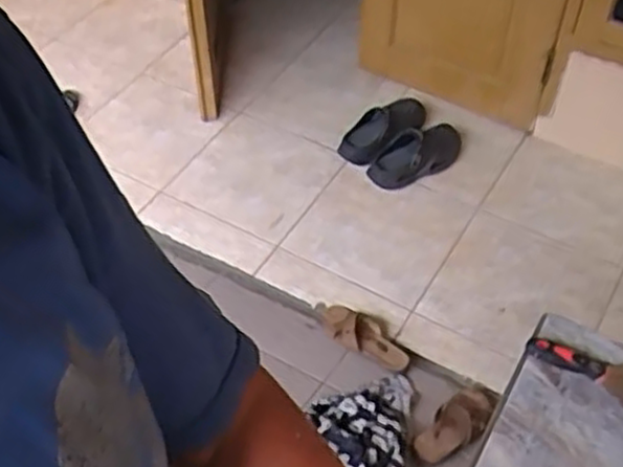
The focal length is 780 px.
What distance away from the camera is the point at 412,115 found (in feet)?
7.166

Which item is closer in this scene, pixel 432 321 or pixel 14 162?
pixel 14 162

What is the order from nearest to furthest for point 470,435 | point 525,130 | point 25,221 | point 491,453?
point 25,221
point 491,453
point 470,435
point 525,130

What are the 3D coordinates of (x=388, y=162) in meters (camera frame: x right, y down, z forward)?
(0.215, -0.197, 2.186)

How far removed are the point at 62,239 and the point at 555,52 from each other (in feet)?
6.586

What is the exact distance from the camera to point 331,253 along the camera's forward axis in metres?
2.051

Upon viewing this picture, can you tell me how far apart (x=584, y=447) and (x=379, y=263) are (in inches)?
42.02

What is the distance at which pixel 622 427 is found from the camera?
1050 millimetres

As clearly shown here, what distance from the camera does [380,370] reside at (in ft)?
5.731

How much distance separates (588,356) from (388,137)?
1.135 meters

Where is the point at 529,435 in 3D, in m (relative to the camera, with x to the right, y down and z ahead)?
(0.287, 0.266, 1.042)

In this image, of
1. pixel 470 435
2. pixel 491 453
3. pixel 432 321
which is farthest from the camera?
pixel 432 321

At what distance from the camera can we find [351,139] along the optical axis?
2.257 m

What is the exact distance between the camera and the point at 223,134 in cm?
229.2

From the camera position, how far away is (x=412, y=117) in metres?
2.175

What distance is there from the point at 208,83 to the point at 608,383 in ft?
4.830

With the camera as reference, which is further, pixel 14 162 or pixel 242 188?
pixel 242 188

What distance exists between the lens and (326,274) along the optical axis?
1.990 m

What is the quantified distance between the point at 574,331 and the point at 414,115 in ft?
3.743

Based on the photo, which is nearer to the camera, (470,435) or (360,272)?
(470,435)

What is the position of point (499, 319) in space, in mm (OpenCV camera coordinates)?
(463, 213, 1945)

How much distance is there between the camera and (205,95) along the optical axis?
226.5 cm

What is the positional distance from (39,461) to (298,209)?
1.889 metres
